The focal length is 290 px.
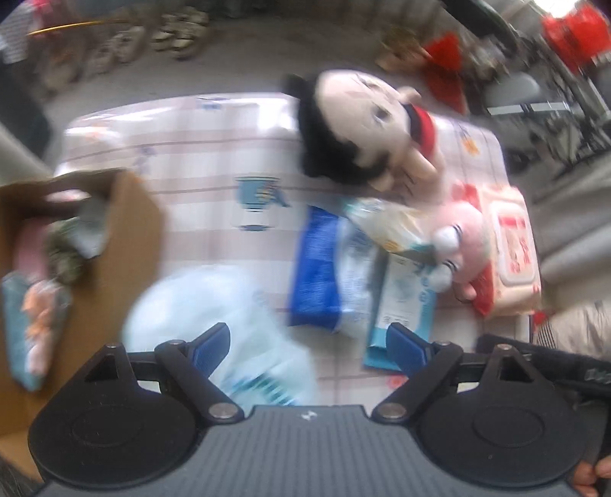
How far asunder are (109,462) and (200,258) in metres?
0.313

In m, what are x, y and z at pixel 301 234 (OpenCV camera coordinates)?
(-0.007, -0.032, 0.344)

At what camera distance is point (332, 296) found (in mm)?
284

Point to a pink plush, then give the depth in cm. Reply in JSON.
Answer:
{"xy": [462, 237], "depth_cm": 27.9}

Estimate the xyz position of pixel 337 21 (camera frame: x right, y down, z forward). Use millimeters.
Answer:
(155, -1214, 1064)

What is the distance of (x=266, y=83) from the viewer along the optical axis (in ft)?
3.020

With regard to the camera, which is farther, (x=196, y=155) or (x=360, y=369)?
(x=196, y=155)

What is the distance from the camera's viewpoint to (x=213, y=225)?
340mm

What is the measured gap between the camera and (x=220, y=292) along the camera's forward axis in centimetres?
23.0

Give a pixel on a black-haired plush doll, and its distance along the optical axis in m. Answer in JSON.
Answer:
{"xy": [366, 129], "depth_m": 0.276}

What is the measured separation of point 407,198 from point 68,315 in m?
0.512

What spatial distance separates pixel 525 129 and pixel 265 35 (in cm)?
141.7

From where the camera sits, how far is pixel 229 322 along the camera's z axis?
210mm

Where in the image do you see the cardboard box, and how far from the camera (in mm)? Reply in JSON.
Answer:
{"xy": [126, 237], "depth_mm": 240}

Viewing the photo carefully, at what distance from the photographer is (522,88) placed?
0.597m

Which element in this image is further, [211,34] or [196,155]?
[211,34]

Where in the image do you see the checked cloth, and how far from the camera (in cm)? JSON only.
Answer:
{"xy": [214, 152], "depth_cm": 35.9}

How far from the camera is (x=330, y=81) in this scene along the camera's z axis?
0.933ft

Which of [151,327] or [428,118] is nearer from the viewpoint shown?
[151,327]

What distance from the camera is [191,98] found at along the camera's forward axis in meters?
0.372

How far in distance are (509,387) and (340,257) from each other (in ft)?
0.785

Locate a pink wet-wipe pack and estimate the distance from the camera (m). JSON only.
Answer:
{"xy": [512, 249], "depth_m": 0.322}

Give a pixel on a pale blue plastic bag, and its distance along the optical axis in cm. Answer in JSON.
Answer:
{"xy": [214, 313], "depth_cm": 20.8}
